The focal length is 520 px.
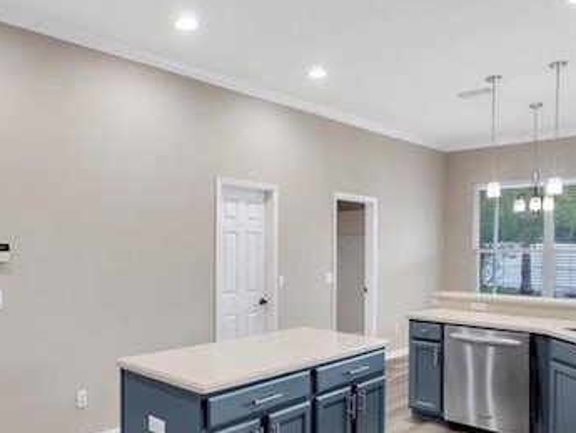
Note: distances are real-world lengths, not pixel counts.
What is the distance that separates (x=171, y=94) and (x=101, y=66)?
67 centimetres

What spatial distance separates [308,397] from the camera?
2734mm

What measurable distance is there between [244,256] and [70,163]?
1.98 metres

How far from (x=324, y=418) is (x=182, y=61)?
3022mm

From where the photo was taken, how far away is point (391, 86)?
17.6 feet

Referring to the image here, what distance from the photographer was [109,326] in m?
3.78

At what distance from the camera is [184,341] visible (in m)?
4.37

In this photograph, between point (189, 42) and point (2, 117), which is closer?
point (2, 117)

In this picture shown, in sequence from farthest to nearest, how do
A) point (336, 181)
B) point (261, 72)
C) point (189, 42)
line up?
point (336, 181), point (261, 72), point (189, 42)

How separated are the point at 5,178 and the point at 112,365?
1.58 meters

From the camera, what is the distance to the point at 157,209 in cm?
418

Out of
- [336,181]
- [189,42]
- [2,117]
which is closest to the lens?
[2,117]

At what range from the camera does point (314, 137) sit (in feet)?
19.5

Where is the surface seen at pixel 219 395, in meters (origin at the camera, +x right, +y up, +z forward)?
(-0.30, -0.79, 2.23)

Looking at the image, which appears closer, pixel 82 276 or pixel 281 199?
pixel 82 276

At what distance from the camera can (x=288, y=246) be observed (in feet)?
18.0

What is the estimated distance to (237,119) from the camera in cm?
499

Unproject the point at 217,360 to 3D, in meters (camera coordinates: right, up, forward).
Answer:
(-0.36, -0.73, 2.59)

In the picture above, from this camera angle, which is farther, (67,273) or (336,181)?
(336,181)

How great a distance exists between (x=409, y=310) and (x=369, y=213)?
165 centimetres

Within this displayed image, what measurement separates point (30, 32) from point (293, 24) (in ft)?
5.92

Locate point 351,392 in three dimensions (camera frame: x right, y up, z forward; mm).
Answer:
(356, -1019, 3045)

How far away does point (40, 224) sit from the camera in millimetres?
3399
